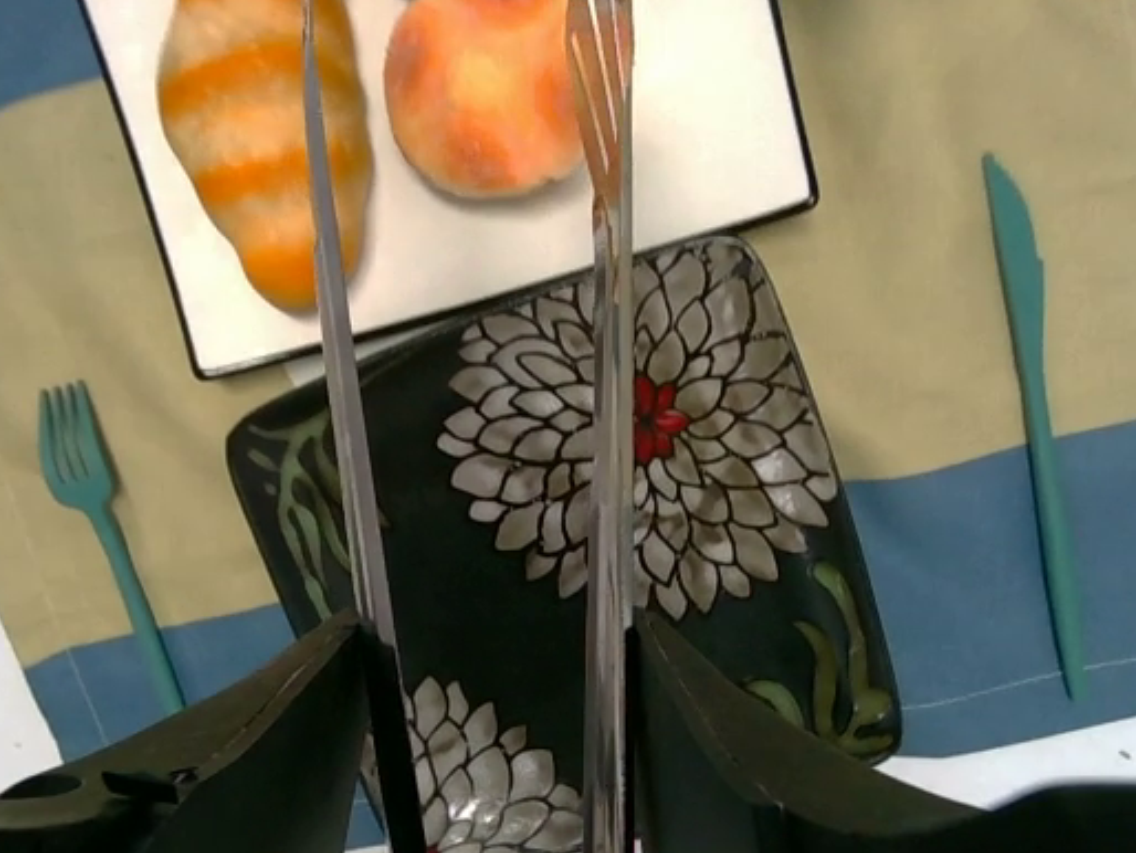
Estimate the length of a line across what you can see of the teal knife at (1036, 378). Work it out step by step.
Real size ≈ 18.1 cm
Edge pixels: (1006, 170), (1083, 688)
Size in pixels = √((1083 − 1006)² + (688 − 170)²) = 524 px
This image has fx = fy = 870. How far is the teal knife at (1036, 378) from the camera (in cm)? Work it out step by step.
Distance from the camera = focal length × real size ÷ size in pixels = 870 × 18.1 ÷ 524 = 30.1 cm
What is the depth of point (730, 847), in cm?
7.3
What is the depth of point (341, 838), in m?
0.12
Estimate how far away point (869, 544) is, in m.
0.30
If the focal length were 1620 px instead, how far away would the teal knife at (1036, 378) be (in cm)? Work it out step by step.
Distance from the camera = focal length × real size ÷ size in pixels = 1620 × 18.1 ÷ 524 = 56.0 cm
